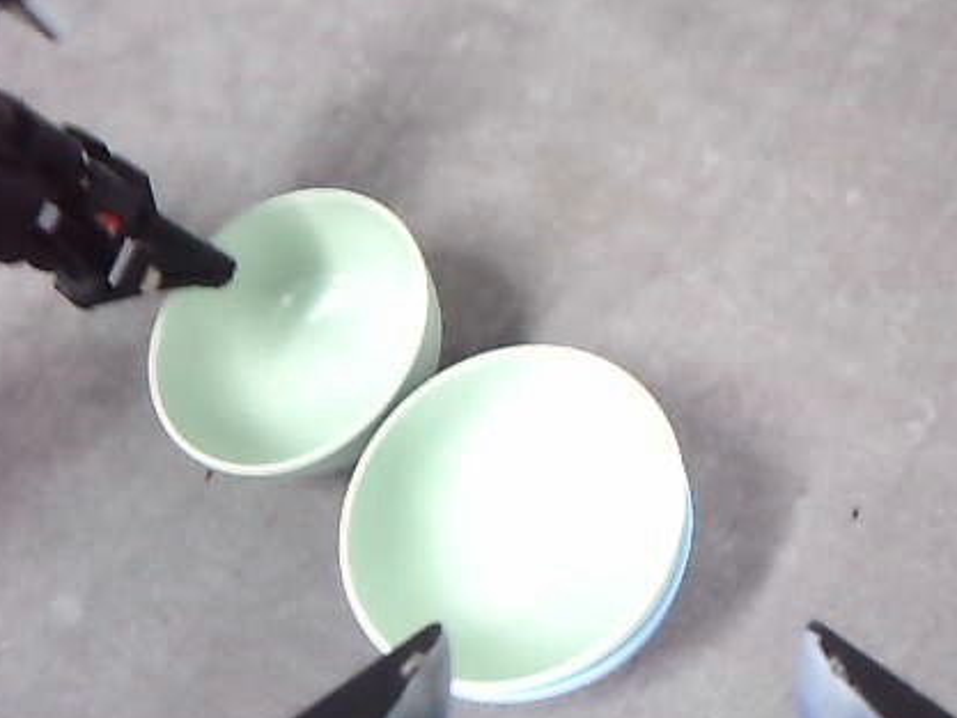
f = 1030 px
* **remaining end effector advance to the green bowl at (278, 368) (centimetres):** 36.3
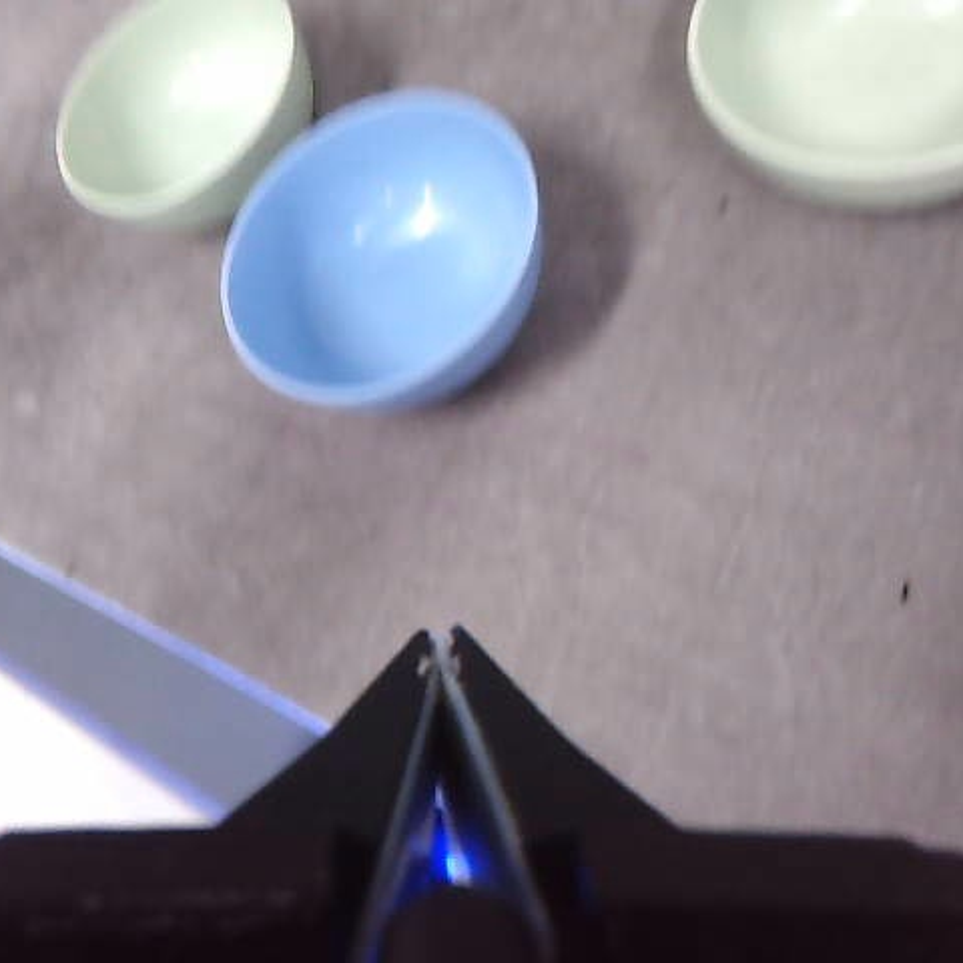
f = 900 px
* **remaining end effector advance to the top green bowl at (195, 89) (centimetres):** 41.5
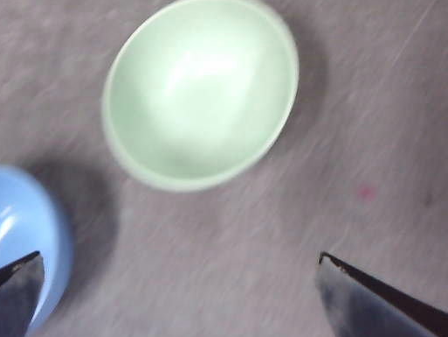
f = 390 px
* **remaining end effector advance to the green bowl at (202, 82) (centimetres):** 21.9
